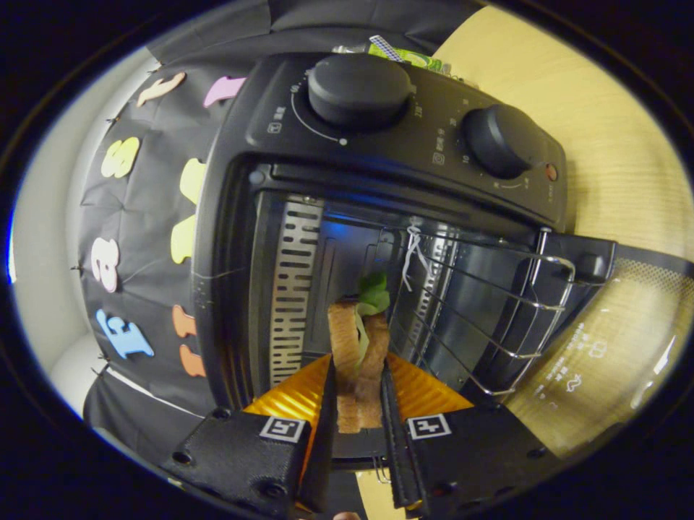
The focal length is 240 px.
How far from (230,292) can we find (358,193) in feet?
0.223

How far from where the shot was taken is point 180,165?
2.059 ft

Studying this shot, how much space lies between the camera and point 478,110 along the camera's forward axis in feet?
0.220

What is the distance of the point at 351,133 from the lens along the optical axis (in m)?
0.070

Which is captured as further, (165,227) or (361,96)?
(165,227)

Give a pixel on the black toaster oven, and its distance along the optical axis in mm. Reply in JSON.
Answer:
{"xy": [396, 144], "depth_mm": 72}

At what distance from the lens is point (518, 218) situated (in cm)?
8.9

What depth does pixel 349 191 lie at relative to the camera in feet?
0.270

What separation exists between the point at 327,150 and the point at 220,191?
4.0cm

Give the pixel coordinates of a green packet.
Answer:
[407,56]

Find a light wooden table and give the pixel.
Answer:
(620, 166)

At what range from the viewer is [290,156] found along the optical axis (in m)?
0.071

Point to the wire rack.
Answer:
(489, 303)

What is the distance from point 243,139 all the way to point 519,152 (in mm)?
101

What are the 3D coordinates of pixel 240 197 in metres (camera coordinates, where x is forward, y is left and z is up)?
(0.078, 0.039, 0.026)

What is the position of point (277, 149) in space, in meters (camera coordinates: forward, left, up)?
(0.070, 0.024, 0.043)

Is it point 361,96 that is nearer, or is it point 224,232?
point 361,96

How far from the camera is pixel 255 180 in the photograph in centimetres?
7.7

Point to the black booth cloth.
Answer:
[136, 237]

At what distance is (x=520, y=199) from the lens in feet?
0.262

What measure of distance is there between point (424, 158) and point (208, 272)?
92 mm
